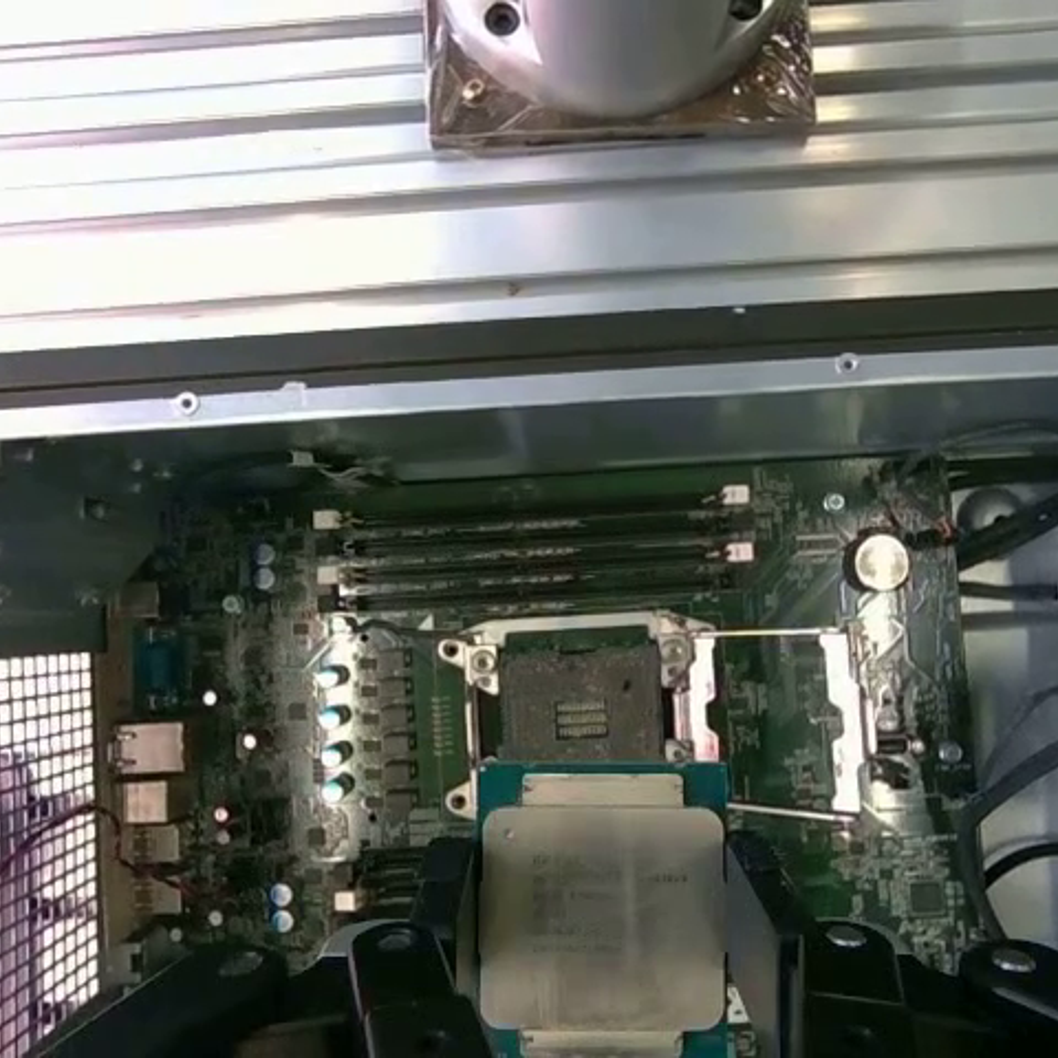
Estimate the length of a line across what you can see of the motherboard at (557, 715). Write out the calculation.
Real span ~ 30.5 cm
Edges: (128, 715), (968, 715)
Apparent span = 968 - 128 = 840 px
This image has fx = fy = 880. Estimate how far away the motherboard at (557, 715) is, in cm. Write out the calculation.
Depth = focal length * real span / apparent span = 880 * 30.5 / 840 = 32.0 cm
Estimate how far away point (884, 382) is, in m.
0.181
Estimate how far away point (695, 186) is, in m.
0.364
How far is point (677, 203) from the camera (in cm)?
36.4
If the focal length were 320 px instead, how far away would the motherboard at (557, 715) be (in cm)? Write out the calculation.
Depth = focal length * real span / apparent span = 320 * 30.5 / 840 = 11.6 cm
